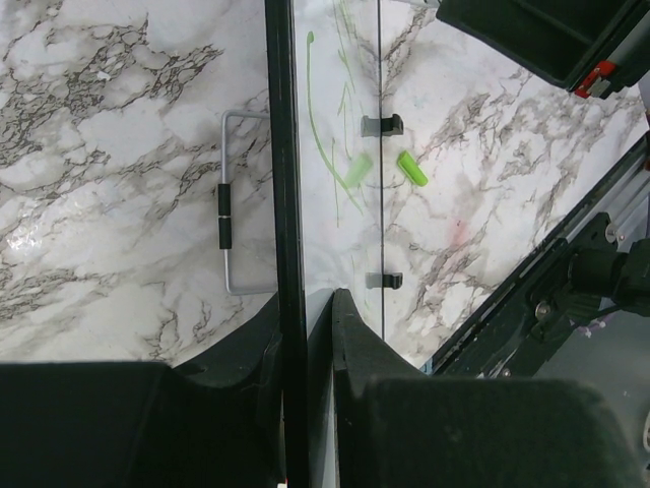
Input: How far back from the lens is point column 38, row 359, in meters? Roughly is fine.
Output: about 0.28 meters
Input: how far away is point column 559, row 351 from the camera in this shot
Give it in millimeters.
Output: about 565 millimeters
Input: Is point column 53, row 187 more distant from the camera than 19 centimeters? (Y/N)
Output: Y
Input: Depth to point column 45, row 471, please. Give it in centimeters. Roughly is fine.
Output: about 3 centimeters
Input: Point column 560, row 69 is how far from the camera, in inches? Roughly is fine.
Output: about 8 inches
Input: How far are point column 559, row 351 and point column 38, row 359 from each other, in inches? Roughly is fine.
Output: about 24 inches
